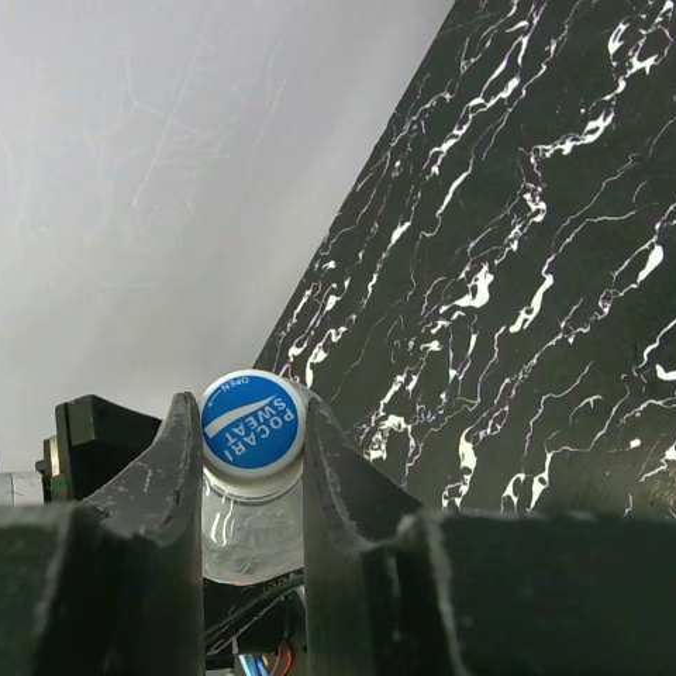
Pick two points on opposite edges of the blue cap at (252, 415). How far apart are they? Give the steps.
Physical size: about 2.8 cm
Edges: (252, 369), (252, 478)
Size in pixels = 478 - 369 = 109 px
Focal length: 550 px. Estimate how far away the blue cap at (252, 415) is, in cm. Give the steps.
Depth = focal length * physical size / size in pixels = 550 * 2.8 / 109 = 14.1 cm
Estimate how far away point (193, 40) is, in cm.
54.8
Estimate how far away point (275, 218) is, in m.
0.676
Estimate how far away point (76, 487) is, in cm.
21.9
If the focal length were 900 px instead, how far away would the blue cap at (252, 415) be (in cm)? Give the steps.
Depth = focal length * physical size / size in pixels = 900 * 2.8 / 109 = 23.1 cm
